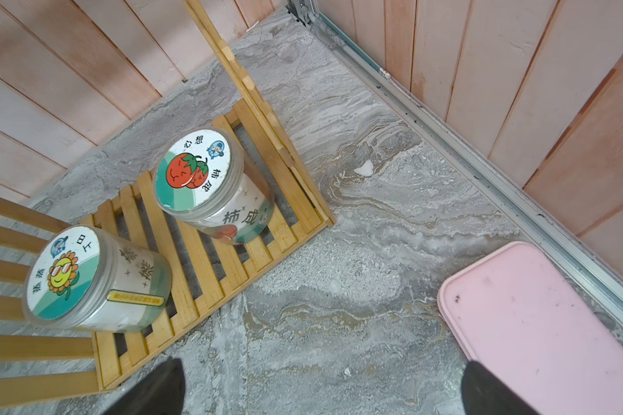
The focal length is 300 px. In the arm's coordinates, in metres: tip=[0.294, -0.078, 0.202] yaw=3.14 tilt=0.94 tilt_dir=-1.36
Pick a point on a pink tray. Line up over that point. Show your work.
Pink tray: pixel (522, 324)
Spot straight below the gripper: (384, 365)
Gap right in the picture: about 0.109 m
Gap up in the picture: about 0.028 m
Picture right, in the arm's axes = (cos(yaw), sin(yaw)) = (cos(3.14), sin(3.14)) = (-1.000, 0.002)
Picture up, in the arm's axes = (-sin(yaw), cos(yaw)) = (-0.002, -1.000)
Move = gap right * picture right + gap up * picture up = 0.109 * (-1.000, 0.002) + 0.028 * (-0.002, -1.000) = (-0.109, -0.028) m
Target = tip + move = (0.294, -0.078) + (-0.109, -0.028) = (0.185, -0.106) m
Length of the move = sqrt((-0.109)^2 + (-0.028)^2) = 0.113 m
Lined up to begin with (within 0.02 m)? 0.113 >= 0.02, so no
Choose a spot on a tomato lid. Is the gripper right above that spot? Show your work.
Tomato lid: pixel (193, 169)
Spot straight below the gripper: (384, 365)
Gap right in the picture: about -0.144 m
Gap up in the picture: about 0.145 m
Picture right, in the arm's axes = (cos(yaw), sin(yaw)) = (cos(3.14), sin(3.14)) = (-1.000, 0.002)
Picture up, in the arm's axes = (-sin(yaw), cos(yaw)) = (-0.002, -1.000)
Move = gap right * picture right + gap up * picture up = -0.144 * (-1.000, 0.002) + 0.145 * (-0.002, -1.000) = (0.144, -0.145) m
Target = tip + move = (0.294, -0.078) + (0.144, -0.145) = (0.438, -0.223) m
Length of the move = sqrt(0.144^2 + (-0.145)^2) = 0.204 m
Lined up (within 0.02 m)? 0.204 >= 0.02, so no
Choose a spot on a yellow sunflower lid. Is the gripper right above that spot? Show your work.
Yellow sunflower lid: pixel (63, 272)
Spot straight below the gripper: (384, 365)
Gap right in the picture: about -0.256 m
Gap up in the picture: about 0.065 m
Picture right, in the arm's axes = (cos(yaw), sin(yaw)) = (cos(3.14), sin(3.14)) = (-1.000, 0.002)
Picture up, in the arm's axes = (-sin(yaw), cos(yaw)) = (-0.002, -1.000)
Move = gap right * picture right + gap up * picture up = -0.256 * (-1.000, 0.002) + 0.065 * (-0.002, -1.000) = (0.256, -0.066) m
Target = tip + move = (0.294, -0.078) + (0.256, -0.066) = (0.550, -0.144) m
Length of the move = sqrt(0.256^2 + (-0.066)^2) = 0.264 m
Lined up (within 0.02 m)? 0.264 >= 0.02, so no
